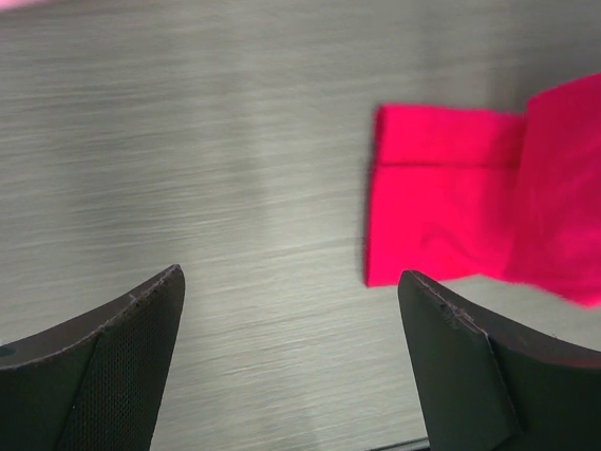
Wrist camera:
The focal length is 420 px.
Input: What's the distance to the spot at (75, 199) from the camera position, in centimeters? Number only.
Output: 36.6
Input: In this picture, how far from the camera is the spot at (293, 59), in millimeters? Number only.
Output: 373
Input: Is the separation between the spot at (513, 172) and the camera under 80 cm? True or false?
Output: true
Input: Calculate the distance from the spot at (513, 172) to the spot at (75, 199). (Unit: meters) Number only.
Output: 0.416
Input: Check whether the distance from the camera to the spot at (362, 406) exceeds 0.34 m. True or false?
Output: true
